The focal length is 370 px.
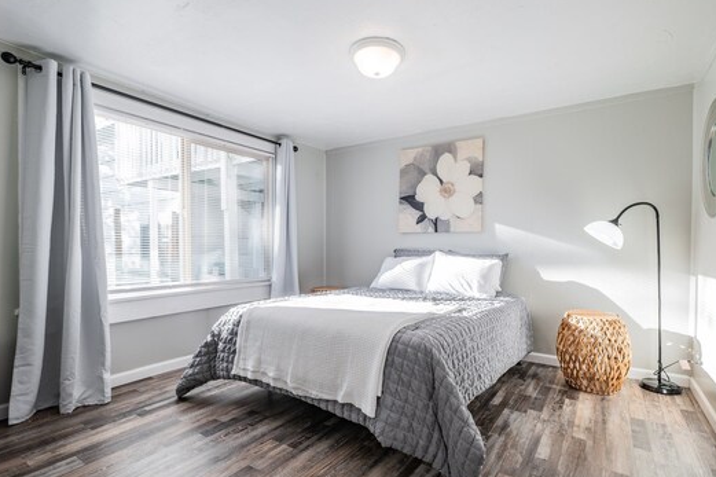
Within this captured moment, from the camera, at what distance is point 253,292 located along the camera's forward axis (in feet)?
12.7

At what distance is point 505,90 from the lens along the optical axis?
2851 mm

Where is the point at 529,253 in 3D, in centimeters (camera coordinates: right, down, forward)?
(155, 14, 327)

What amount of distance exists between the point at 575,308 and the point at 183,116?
12.1 feet

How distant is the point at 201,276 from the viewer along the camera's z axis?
11.4 feet

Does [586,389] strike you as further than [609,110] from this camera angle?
No

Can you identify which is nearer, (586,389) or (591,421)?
(591,421)

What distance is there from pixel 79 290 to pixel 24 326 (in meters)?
0.32

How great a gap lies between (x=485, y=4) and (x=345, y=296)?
6.92 feet

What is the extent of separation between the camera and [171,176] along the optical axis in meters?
3.29

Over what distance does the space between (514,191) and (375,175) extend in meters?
1.55

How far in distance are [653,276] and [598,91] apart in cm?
150

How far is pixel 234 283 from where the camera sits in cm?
371

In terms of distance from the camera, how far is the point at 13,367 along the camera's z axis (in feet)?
7.86

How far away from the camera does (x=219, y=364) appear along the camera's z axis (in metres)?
2.46

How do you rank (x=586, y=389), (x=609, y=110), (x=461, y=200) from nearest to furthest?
(x=586, y=389), (x=609, y=110), (x=461, y=200)

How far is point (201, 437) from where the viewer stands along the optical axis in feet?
6.72

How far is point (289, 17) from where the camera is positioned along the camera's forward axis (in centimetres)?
204

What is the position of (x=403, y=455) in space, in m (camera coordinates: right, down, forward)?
(0.23, 1.10, 1.84)

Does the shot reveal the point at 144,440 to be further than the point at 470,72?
No

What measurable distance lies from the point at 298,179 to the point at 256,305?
220 centimetres

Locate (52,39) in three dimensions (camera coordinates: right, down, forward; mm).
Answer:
(-1778, -1162, 2368)

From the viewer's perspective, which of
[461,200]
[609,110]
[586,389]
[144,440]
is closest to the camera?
[144,440]
